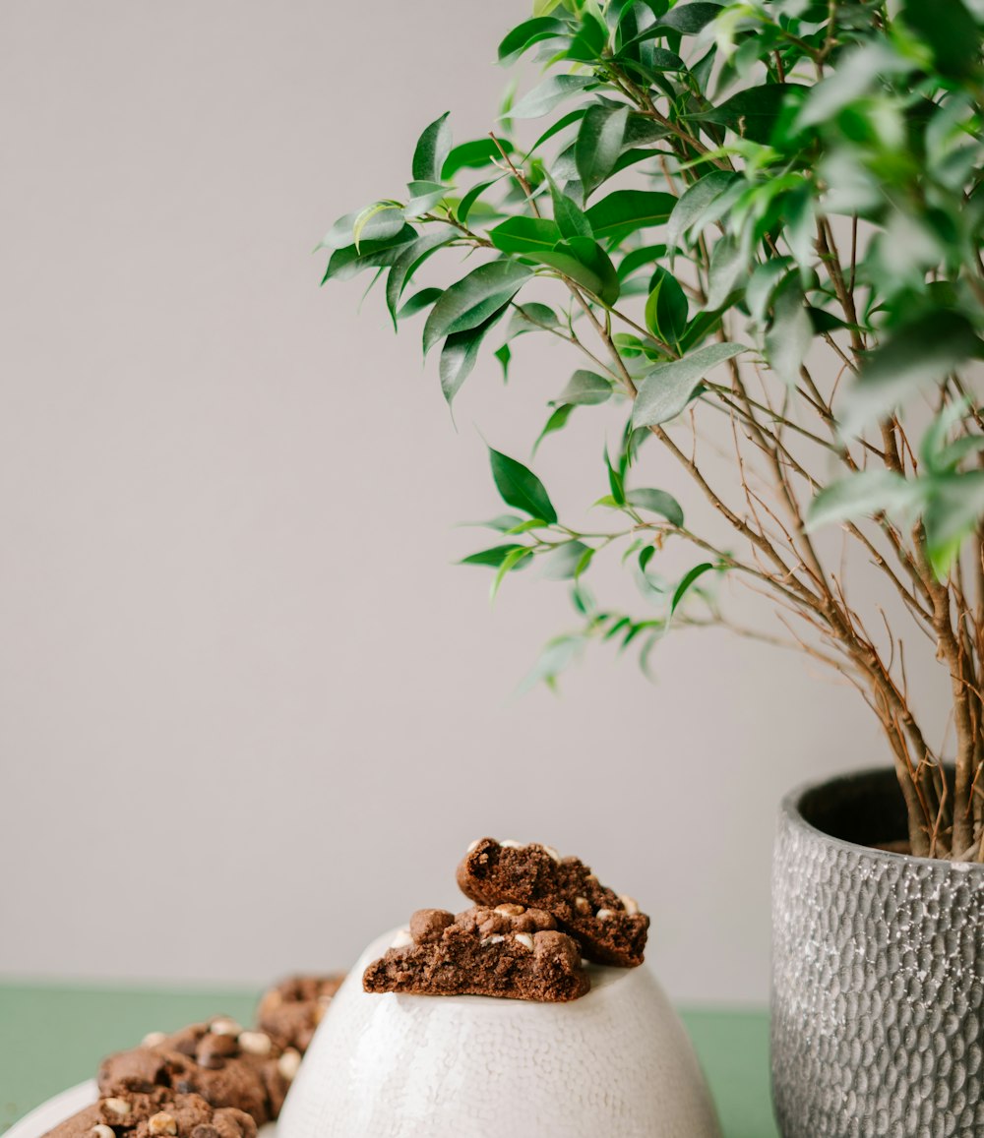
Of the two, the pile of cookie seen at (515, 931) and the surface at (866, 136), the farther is the pile of cookie seen at (515, 931).
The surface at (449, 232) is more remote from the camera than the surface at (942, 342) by 14.4 cm.
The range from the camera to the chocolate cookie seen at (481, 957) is 68.9 cm.
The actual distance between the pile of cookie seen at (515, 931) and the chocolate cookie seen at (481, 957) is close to 1.7 cm.
